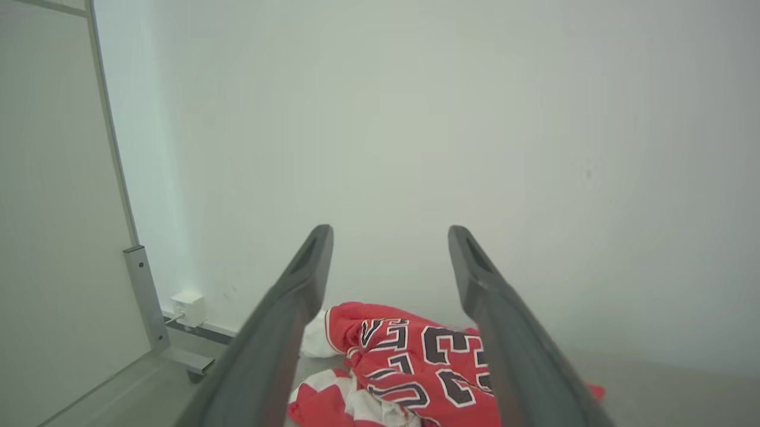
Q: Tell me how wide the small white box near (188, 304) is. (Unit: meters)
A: 0.096 m
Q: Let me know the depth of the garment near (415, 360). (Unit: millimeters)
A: 273 mm
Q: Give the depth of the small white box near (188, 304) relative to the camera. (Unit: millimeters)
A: 854 mm
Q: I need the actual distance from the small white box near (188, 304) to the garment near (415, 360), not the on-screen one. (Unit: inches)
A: 33.6 in
